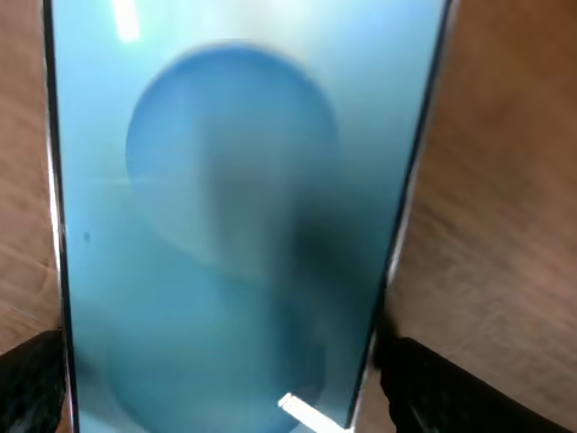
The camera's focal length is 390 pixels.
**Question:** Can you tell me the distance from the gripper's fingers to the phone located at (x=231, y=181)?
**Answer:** Right now, the phone located at (x=231, y=181) is 0.044 m from the gripper tips.

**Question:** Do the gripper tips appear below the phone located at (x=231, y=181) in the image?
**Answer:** Yes.

